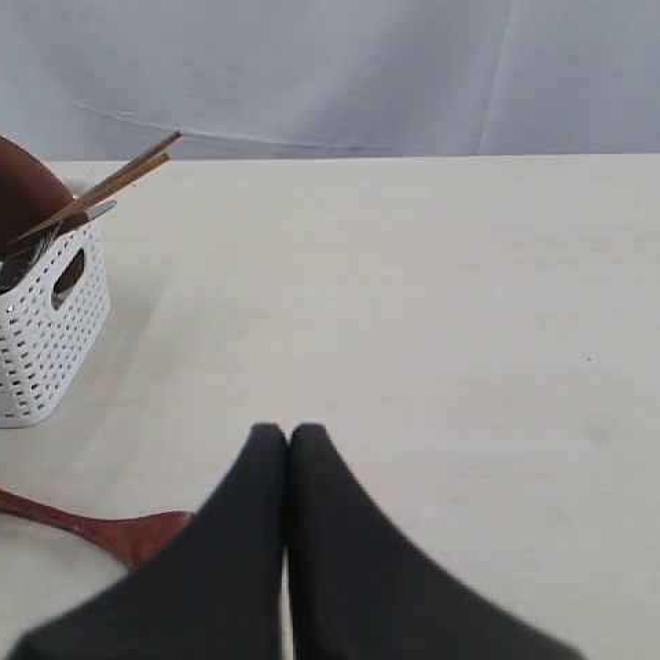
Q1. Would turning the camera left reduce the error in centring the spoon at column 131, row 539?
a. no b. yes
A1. b. yes

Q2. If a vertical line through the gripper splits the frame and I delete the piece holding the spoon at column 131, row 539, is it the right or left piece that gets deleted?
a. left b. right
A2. a. left

